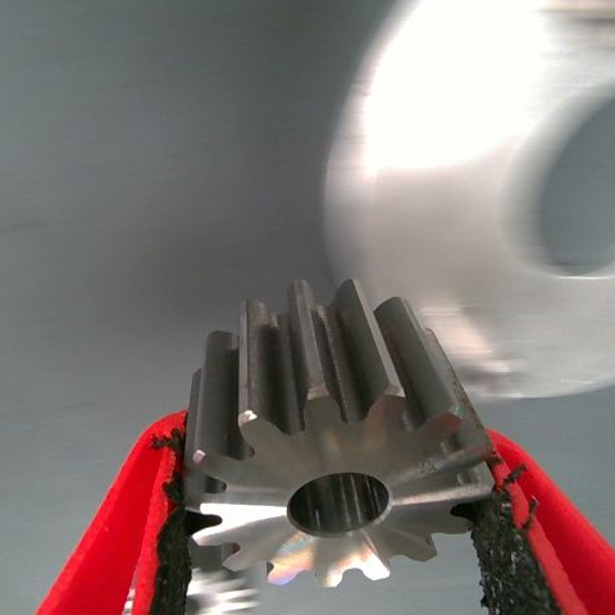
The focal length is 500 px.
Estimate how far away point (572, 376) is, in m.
0.16
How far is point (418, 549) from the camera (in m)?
0.08
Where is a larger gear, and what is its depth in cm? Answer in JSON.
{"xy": [337, 445], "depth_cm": 7.1}
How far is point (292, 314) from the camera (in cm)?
8.2
